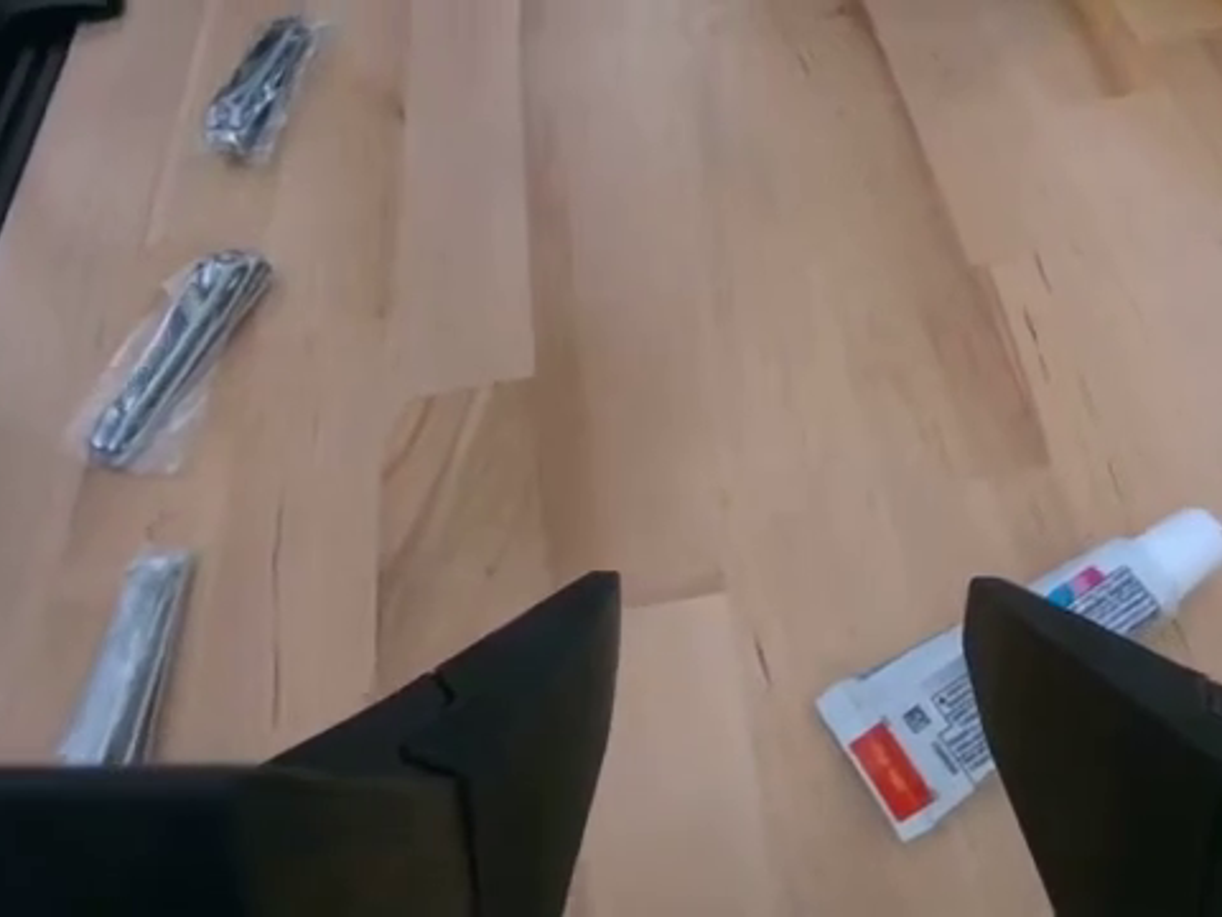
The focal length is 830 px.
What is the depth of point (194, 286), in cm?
26.4
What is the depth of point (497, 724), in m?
0.07
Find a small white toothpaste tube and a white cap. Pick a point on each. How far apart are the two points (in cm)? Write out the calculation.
Small white toothpaste tube: at (899, 711), depth ≈ 18.7 cm
White cap: at (1187, 546), depth ≈ 19.0 cm
Offset in the image plane ≈ 7.7 cm
Depth offset = 19.0 − 18.7 = 0.3 cm
Total distance = √(offset in the image plane² + depth offset²) = √(7.7² + 0.3²) = 7.7 cm
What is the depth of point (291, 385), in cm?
25.5
